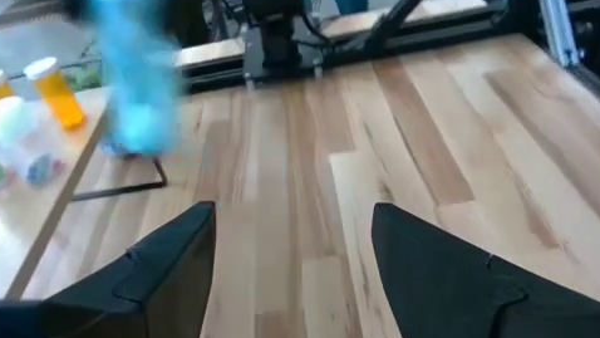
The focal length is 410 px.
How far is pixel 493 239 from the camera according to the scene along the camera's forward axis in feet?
1.24

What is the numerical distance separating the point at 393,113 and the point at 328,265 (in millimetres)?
244

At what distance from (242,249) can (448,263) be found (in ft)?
1.15

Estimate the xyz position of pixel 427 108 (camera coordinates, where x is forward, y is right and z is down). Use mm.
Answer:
(533, 162, -78)

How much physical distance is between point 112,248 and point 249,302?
0.585 feet

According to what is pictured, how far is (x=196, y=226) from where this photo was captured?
0.280ft

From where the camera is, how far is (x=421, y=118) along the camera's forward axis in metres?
0.52

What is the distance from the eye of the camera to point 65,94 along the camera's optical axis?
1.100 feet

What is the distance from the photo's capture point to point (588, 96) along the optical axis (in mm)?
502

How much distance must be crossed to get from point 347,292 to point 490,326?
0.30m

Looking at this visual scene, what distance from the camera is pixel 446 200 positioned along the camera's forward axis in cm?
41.8

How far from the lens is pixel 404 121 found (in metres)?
0.52

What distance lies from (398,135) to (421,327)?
0.43m

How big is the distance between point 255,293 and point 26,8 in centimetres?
517.1

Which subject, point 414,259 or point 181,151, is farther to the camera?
point 181,151

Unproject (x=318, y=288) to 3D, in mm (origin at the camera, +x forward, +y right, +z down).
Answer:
(365, 15, 105)

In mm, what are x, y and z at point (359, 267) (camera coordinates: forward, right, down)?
(375, 53, 88)

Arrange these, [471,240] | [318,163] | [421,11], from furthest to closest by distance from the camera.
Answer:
1. [421,11]
2. [318,163]
3. [471,240]

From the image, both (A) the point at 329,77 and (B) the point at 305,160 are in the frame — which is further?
(A) the point at 329,77

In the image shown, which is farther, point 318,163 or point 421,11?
point 421,11

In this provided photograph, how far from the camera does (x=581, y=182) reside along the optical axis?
40.9 centimetres

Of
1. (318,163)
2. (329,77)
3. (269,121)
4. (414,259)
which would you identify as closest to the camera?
(414,259)

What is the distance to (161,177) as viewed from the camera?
1.607ft
